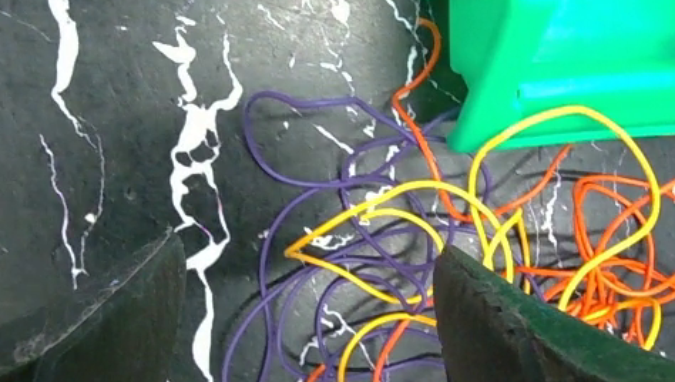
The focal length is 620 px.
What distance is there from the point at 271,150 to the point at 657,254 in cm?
15.3

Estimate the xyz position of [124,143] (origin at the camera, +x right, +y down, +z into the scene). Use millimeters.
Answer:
(-73, -16, 207)

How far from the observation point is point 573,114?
0.185 meters

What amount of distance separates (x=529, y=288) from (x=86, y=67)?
17.7cm

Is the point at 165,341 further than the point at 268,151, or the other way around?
the point at 268,151

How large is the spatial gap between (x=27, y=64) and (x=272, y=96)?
0.082m

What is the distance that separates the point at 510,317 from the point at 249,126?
0.135 m

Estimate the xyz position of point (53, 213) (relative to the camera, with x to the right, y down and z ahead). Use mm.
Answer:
(-98, 8, 208)

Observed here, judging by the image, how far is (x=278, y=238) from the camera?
0.220 m

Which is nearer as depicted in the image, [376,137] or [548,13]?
[548,13]

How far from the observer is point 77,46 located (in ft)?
0.655

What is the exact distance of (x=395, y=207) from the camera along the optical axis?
0.734 ft

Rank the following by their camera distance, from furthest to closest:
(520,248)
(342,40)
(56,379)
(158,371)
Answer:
(520,248) → (342,40) → (158,371) → (56,379)

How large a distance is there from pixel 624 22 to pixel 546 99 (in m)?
0.069

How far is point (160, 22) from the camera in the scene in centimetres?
20.2

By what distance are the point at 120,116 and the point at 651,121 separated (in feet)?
0.563

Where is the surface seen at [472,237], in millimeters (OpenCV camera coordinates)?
(49, 17, 229)

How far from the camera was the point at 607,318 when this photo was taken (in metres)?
0.234

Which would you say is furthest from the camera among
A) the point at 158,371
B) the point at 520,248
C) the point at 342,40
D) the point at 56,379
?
the point at 520,248

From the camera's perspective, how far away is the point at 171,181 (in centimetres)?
21.2

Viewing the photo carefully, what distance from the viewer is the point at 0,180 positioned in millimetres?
204

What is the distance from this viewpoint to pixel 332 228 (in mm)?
222

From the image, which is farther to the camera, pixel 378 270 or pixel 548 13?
pixel 378 270
